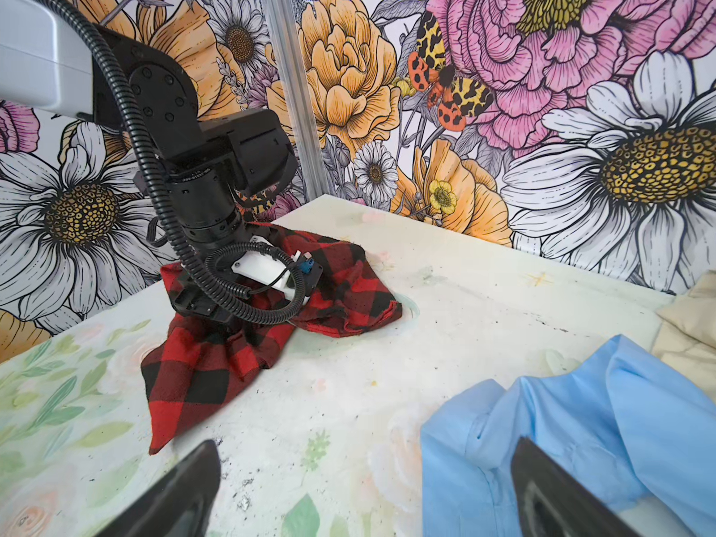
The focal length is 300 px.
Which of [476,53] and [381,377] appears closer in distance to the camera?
[381,377]

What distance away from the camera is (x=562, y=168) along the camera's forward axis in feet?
1.31

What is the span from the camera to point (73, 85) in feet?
0.69

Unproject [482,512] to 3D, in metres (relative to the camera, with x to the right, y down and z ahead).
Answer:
(0.094, 0.172, 0.216)

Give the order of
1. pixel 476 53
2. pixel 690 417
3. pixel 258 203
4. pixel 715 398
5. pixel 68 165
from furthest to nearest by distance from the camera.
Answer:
pixel 258 203 > pixel 68 165 > pixel 476 53 > pixel 715 398 > pixel 690 417

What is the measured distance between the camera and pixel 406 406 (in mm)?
296

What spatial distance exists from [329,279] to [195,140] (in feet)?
0.67

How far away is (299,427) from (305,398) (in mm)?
31

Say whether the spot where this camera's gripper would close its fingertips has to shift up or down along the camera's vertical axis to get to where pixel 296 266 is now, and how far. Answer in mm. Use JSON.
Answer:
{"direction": "up", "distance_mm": 56}

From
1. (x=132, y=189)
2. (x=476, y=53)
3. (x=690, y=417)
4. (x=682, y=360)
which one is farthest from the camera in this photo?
(x=132, y=189)

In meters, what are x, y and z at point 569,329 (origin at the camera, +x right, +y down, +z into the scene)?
(0.244, 0.066, 0.335)

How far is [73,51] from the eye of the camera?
0.20 meters

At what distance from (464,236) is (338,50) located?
40.5 cm

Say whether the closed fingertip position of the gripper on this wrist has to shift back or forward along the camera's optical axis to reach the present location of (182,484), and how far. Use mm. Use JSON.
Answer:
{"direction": "back", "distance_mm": 19}

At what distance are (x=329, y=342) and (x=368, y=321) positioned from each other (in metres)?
0.06

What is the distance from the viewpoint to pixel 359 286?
1.334 ft

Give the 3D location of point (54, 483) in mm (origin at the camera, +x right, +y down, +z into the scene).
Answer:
(-295, 196, 290)

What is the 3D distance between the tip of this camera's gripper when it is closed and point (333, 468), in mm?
205

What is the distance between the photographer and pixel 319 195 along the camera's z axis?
31.76 inches

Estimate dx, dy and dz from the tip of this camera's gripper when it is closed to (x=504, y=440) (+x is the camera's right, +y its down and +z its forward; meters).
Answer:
(0.107, 0.064, 0.122)

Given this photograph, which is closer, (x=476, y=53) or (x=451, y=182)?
(x=476, y=53)

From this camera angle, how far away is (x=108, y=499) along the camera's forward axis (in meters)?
0.27

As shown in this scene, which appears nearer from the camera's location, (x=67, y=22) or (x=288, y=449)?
(x=67, y=22)

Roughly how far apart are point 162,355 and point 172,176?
176 millimetres

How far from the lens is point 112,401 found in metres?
0.36

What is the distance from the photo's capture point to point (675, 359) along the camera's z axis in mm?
255

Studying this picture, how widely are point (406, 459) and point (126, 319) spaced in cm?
47.5
